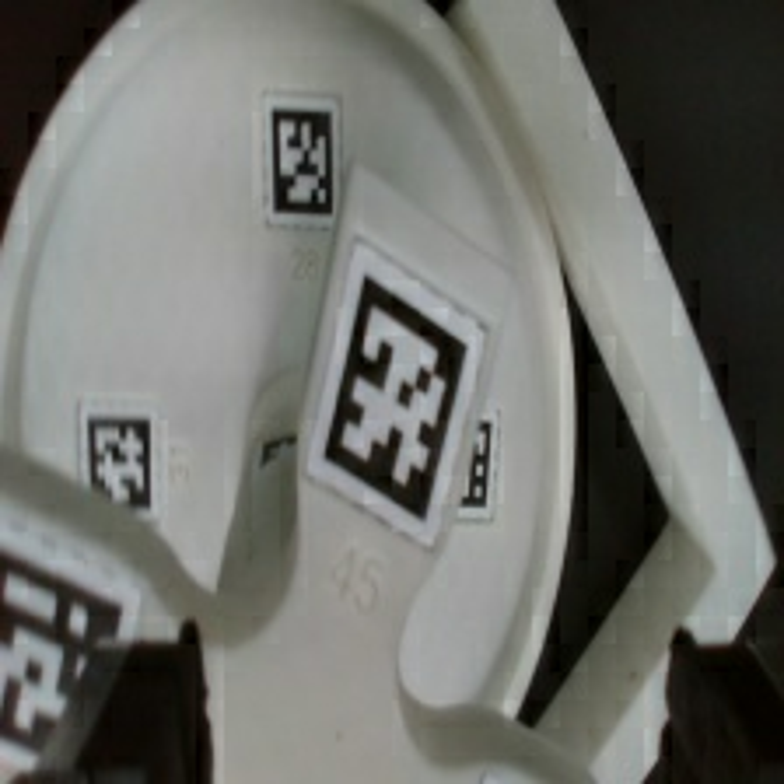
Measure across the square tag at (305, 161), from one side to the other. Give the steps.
True span ≈ 2.4 cm
Edges: (267, 161), (337, 161)
Span in pixels = 337 - 267 = 70 px
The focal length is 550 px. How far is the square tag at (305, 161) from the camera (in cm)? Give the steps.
Depth = focal length * true span / span in pixels = 550 * 2.4 / 70 = 18.9 cm
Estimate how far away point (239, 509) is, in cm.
14.8
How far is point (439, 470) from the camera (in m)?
0.100
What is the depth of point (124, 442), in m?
0.195
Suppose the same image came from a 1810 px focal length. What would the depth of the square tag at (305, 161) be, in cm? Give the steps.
Depth = focal length * true span / span in pixels = 1810 * 2.4 / 70 = 62.1 cm
